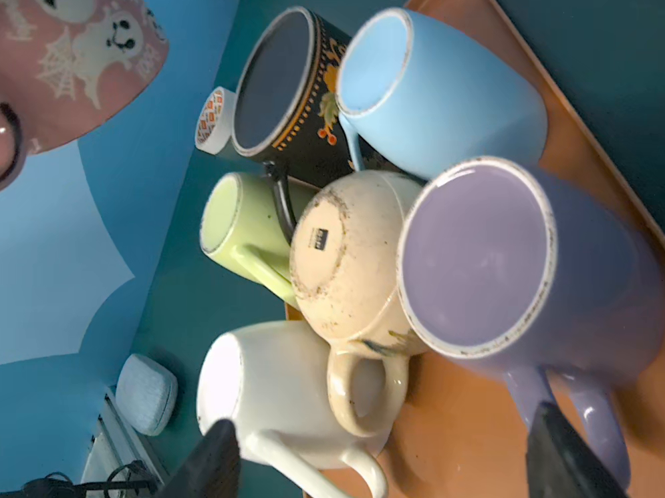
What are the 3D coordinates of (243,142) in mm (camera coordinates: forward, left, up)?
(302, 59, 69)

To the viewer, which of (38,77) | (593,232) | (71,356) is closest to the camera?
(593,232)

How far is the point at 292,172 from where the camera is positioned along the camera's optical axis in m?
0.297

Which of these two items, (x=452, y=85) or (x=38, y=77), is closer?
(x=38, y=77)

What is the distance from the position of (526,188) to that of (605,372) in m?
0.078

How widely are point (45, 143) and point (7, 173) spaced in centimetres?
2.8

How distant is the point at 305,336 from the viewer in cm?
27.6

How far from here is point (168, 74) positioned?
762mm

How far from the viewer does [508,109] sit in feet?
0.734

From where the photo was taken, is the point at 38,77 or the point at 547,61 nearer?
the point at 38,77

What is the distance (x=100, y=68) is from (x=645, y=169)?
0.250 meters

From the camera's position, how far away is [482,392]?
0.819ft

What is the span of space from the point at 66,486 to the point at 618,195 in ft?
1.724

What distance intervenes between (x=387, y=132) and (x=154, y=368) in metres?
0.477

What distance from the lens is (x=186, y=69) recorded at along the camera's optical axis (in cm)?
77.6

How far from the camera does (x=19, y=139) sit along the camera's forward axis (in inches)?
6.97

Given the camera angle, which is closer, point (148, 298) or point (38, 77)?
point (38, 77)

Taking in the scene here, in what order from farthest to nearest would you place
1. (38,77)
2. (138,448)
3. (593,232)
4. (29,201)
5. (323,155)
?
1. (29,201)
2. (138,448)
3. (323,155)
4. (38,77)
5. (593,232)

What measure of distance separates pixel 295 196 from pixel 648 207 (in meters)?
0.201

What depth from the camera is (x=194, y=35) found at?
775mm

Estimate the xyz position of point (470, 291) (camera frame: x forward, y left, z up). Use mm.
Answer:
(167, -52, -13)

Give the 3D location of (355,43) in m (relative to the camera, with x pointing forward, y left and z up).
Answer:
(0.234, -0.013, 0.106)

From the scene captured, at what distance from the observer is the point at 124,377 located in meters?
0.627
